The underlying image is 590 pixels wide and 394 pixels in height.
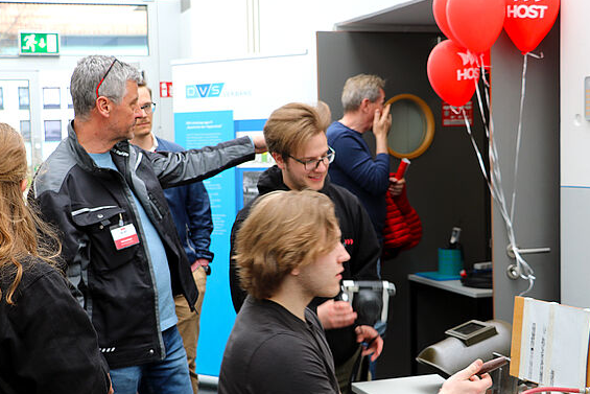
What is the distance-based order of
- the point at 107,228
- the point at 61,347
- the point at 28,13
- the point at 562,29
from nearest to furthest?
1. the point at 61,347
2. the point at 107,228
3. the point at 562,29
4. the point at 28,13

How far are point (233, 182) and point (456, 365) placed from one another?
8.49ft

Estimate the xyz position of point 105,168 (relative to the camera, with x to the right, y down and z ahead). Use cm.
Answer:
(-53, -8, 220)

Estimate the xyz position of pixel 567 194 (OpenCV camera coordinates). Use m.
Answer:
(1.00, -0.01, 2.90)

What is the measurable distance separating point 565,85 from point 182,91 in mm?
2460

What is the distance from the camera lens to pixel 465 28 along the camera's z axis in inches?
110

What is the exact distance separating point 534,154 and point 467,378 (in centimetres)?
161

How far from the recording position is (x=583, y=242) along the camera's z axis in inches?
111

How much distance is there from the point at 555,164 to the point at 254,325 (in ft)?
6.29

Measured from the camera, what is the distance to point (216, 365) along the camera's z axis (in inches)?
178

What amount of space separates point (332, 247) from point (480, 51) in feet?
4.99

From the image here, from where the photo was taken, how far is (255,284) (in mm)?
1644

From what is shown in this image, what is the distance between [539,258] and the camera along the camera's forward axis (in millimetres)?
3052

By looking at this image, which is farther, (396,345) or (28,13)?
(28,13)

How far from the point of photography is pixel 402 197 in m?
4.10

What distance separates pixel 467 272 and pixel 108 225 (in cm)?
232

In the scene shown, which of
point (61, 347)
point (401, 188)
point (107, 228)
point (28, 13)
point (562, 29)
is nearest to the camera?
point (61, 347)

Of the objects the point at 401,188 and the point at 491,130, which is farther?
the point at 401,188

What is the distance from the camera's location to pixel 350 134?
375 cm

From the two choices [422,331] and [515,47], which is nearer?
[515,47]

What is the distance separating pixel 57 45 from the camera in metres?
8.23

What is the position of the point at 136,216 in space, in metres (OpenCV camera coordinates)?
(-0.45, 0.06, 2.21)

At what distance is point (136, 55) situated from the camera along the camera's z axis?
862cm
